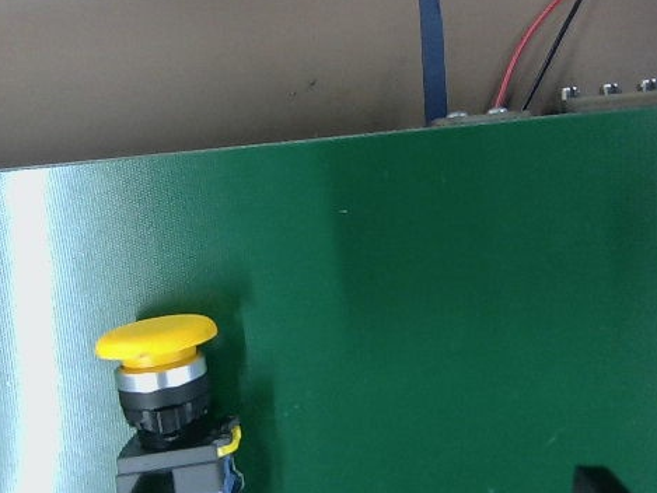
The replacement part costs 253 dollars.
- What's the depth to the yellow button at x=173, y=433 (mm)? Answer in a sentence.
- I'd estimate 215 mm.
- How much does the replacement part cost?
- The replacement part costs 253 dollars.
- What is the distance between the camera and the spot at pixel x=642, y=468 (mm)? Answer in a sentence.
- It's 236 mm away.
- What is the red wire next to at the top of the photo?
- The red wire is next to a black wire.
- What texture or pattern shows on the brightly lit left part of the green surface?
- It has a fine, woven-looking pattern of small lines.
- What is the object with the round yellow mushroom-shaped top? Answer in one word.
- Button
